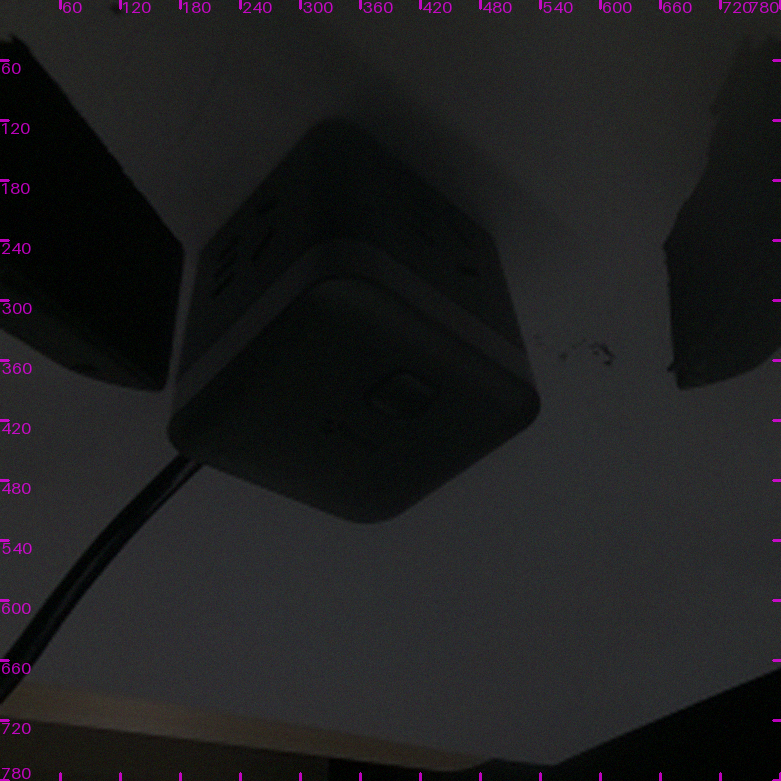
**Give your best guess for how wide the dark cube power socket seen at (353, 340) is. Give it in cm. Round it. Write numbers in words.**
eight centimetres

